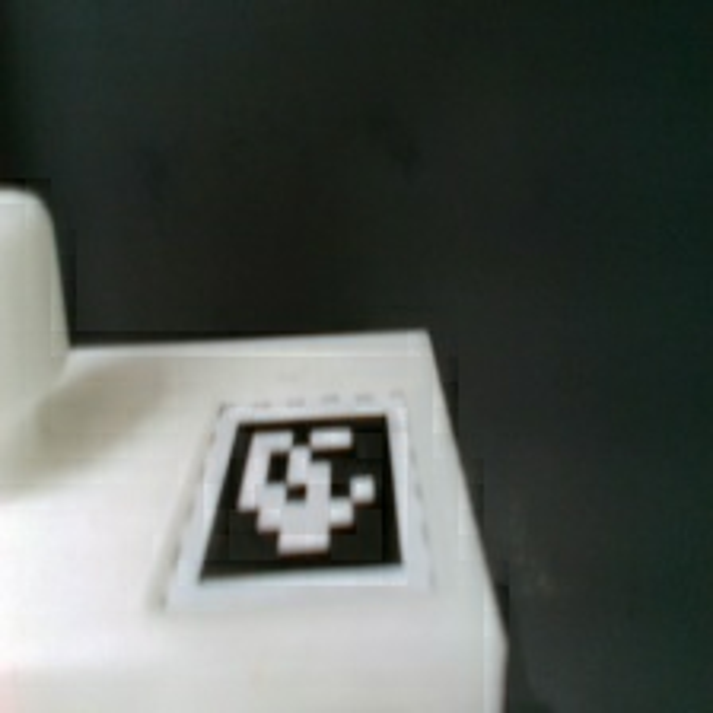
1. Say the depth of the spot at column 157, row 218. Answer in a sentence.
In this image, the depth of the spot at column 157, row 218 is roughly 13.7 cm.
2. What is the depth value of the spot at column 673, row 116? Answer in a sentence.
The distance between the camera and the spot at column 673, row 116 comes out to 13.2 cm.
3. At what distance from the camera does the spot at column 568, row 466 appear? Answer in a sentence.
Measured from the camera, the spot at column 568, row 466 is 15.0 cm away.
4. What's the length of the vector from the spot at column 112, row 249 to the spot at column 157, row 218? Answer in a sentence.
A string stretched from the spot at column 112, row 249 to the spot at column 157, row 218 would measure 1.4 cm.
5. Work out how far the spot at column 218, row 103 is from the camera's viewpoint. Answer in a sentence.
The range from the camera to the spot at column 218, row 103 is 13.2 cm.
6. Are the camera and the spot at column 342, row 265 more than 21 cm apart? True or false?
False.
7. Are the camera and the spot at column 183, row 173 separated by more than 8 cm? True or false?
True.
